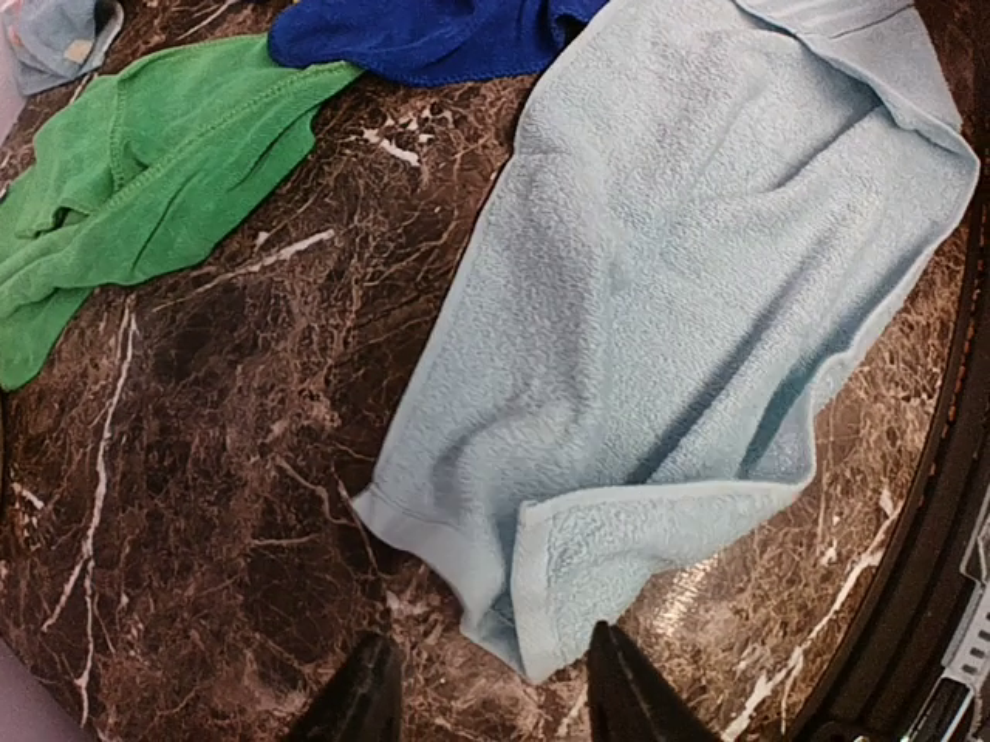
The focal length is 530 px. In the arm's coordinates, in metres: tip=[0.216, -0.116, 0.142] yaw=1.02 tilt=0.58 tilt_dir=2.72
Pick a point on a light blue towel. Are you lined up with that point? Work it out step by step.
Light blue towel: pixel (737, 178)
Going straight down, the gripper lands at: (515, 563)
Offset right in the image ≈ 0.114 m
Offset up in the image ≈ 0.166 m
Image right, in the arm's axes = (cos(yaw), sin(yaw)) = (cos(1.02), sin(1.02)) = (0.523, 0.852)
Image up, in the arm's axes = (-sin(yaw), cos(yaw)) = (-0.852, 0.523)
Move = offset right * image right + offset up * image up = 0.114 * (0.523, 0.852) + 0.166 * (-0.852, 0.523) = (-0.082, 0.184) m
Goal = tip + move = (0.216, -0.116) + (-0.082, 0.184) = (0.134, 0.068) m
Distance to move = sqrt((-0.082)^2 + 0.184^2) = 0.201 m
Lined up (within 0.02 m)? 0.201 >= 0.02, so no
